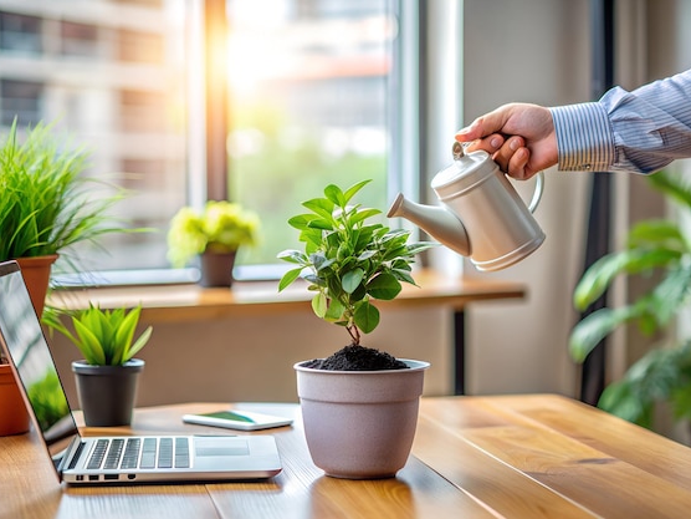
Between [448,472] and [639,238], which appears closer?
[448,472]

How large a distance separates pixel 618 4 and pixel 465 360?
1392mm

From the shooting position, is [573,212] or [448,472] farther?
[573,212]

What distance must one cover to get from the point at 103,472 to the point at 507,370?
2522 millimetres

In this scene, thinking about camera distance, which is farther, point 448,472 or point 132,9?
point 132,9

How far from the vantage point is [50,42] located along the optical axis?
314cm

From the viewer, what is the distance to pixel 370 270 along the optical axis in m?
1.22

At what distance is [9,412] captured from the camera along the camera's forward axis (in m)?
1.47

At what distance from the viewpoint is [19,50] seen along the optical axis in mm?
3108

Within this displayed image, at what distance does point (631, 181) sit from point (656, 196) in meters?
0.12

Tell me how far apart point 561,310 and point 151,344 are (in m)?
1.48

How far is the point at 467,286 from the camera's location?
2969mm

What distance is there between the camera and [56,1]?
315cm

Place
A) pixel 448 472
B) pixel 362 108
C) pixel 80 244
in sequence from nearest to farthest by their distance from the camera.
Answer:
pixel 448 472 < pixel 80 244 < pixel 362 108

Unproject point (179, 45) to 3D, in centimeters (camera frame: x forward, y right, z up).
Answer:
(334, -55, 71)

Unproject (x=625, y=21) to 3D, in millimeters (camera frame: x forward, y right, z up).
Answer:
(3576, 1009, 854)

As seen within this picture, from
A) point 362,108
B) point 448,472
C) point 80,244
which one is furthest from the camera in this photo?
point 362,108

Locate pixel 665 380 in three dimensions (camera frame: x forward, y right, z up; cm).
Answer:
(302, 97, -37)

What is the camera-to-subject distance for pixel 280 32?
3.50 metres

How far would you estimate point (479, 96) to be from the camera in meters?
3.37

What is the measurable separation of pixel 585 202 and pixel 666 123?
2.17 metres

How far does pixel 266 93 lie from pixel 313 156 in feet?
0.91

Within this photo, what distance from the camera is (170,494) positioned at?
1140 millimetres
